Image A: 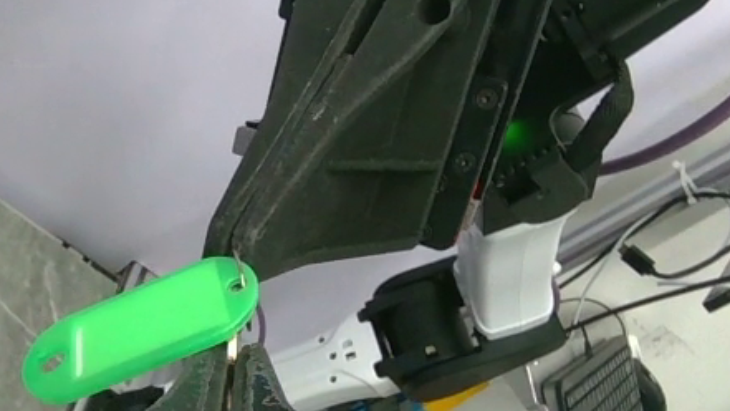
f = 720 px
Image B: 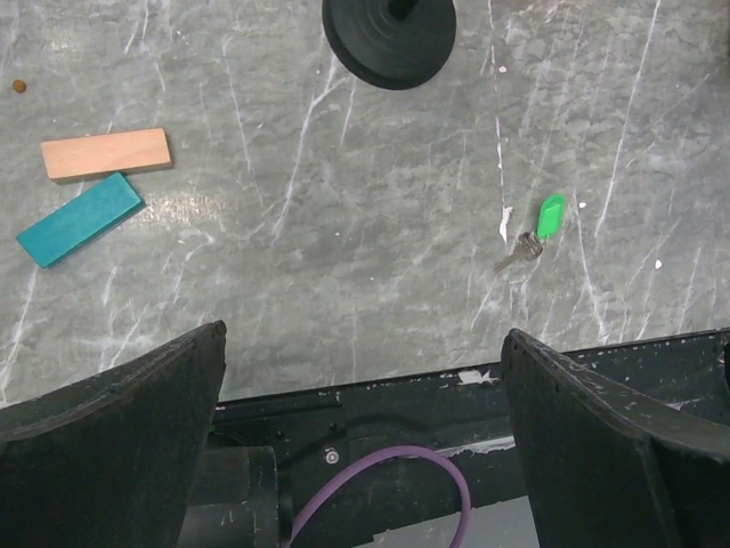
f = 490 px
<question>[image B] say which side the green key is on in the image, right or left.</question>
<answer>right</answer>
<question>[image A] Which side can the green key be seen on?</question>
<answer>left</answer>
